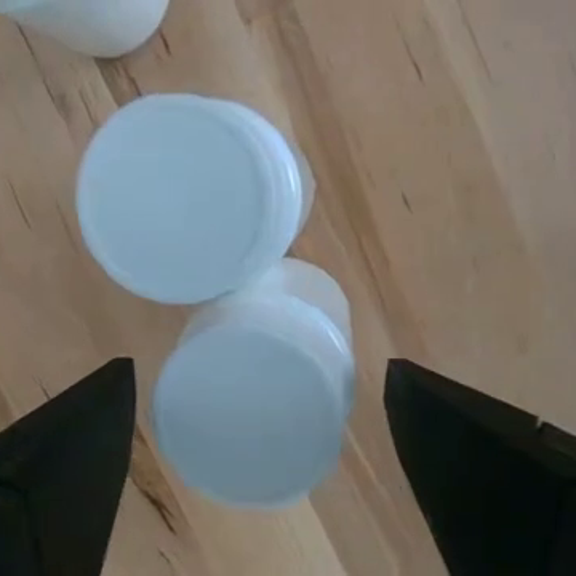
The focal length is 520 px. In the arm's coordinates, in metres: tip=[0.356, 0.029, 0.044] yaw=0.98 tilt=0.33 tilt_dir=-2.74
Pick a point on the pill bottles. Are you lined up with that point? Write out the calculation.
Pill bottles: at (248, 392)
Going straight down, the gripper lands at: (267, 378)
Error right in the picture ~ 0.000 m
Error up in the picture ~ 0.004 m
Picture right, in the arm's axes = (cos(yaw), sin(yaw)) = (cos(0.98), sin(0.98)) = (0.557, 0.830)
Picture up, in the arm's axes = (-sin(yaw), cos(yaw)) = (-0.830, 0.557)
Move = error right * picture right + error up * picture up = 0.000 * (0.557, 0.830) + 0.004 * (-0.830, 0.557) = (-0.003, 0.002) m
New position = tip + move = (0.356, 0.029) + (-0.003, 0.002) = (0.353, 0.031) m
Length of the move = sqrt((-0.003)**2 + 0.002**2) = 0.004 m
Lined up (within 0.02 m)? 0.004 < 0.02, so yes
